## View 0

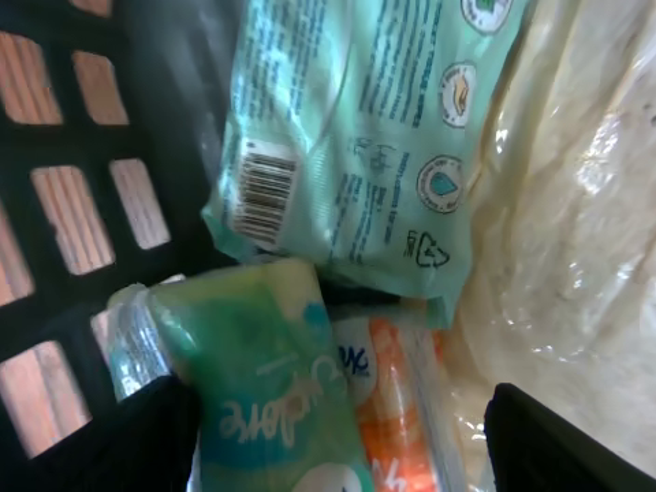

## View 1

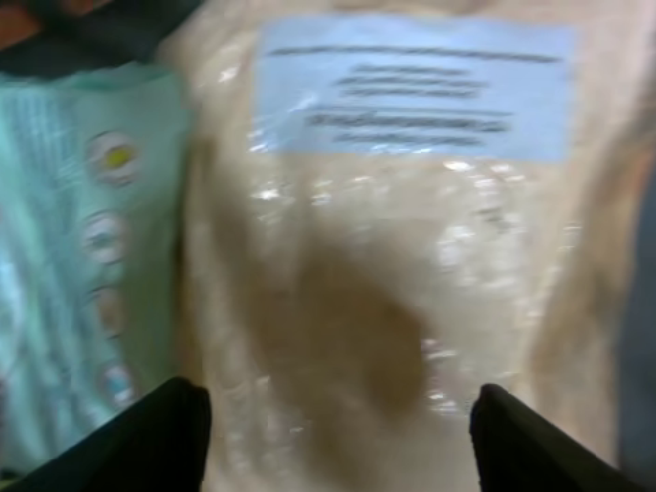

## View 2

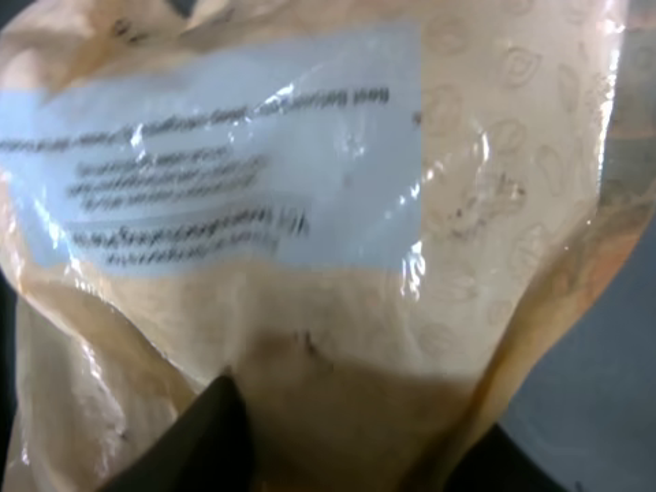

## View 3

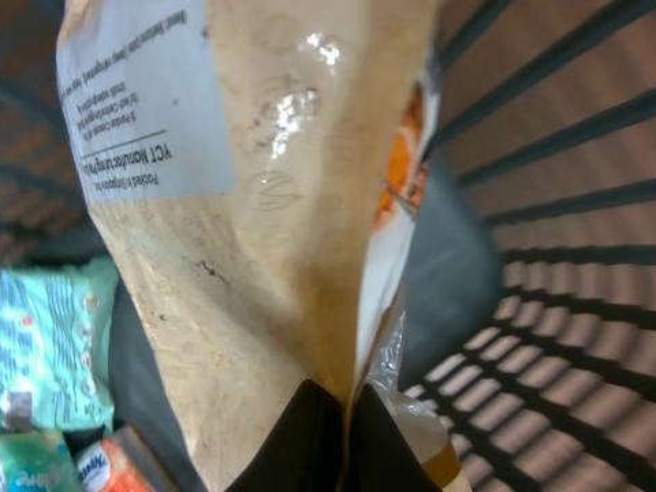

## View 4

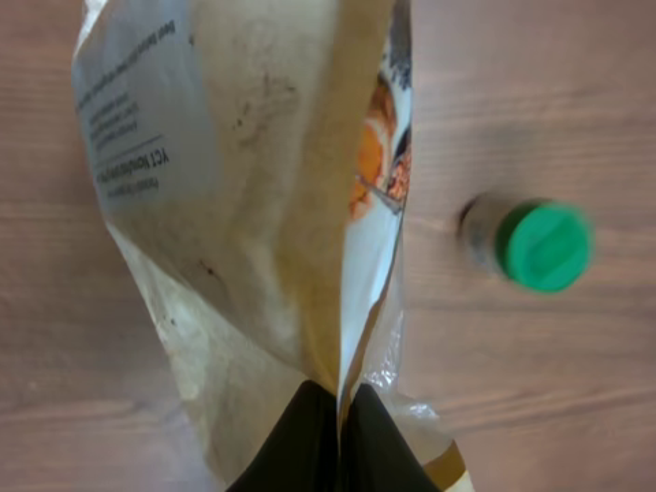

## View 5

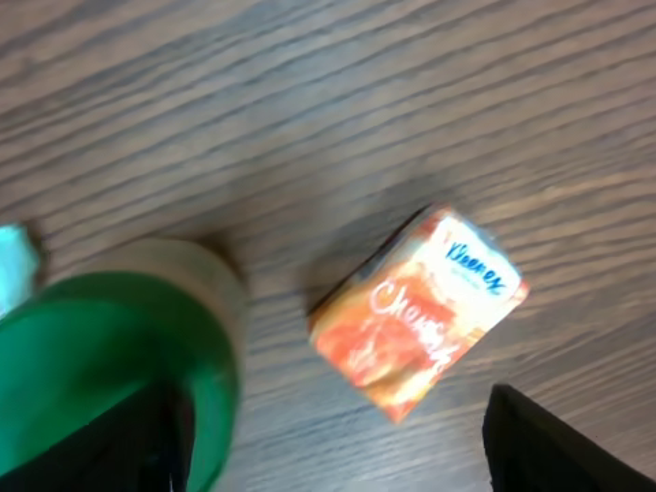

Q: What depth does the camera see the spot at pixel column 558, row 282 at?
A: About 20.1 centimeters.
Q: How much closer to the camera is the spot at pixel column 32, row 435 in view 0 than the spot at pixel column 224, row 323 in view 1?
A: 4.0 centimeters.
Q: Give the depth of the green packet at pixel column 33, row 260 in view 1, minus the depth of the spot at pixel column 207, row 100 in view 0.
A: -2.1 centimeters.
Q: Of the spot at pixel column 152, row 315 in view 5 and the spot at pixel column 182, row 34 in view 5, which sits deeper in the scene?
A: The spot at pixel column 182, row 34 in view 5.
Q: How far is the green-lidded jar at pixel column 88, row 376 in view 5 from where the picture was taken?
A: About 10.0 centimeters.
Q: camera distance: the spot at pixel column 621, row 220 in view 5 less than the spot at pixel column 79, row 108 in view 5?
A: No.
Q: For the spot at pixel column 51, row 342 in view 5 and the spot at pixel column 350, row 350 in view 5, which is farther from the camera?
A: The spot at pixel column 350, row 350 in view 5.
